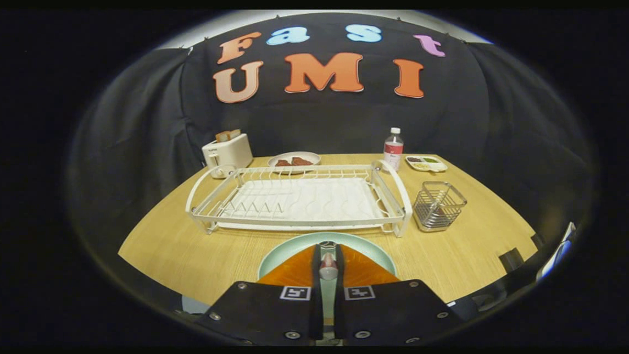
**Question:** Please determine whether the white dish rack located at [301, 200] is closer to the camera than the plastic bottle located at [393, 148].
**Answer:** yes

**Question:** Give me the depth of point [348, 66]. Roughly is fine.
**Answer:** about 653 mm

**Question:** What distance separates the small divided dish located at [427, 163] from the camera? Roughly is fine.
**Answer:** about 605 mm

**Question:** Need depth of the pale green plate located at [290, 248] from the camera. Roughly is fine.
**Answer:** about 271 mm

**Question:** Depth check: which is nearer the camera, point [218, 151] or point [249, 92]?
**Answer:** point [218, 151]

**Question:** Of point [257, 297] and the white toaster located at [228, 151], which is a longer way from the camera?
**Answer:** the white toaster located at [228, 151]

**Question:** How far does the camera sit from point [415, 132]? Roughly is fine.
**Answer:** about 759 mm

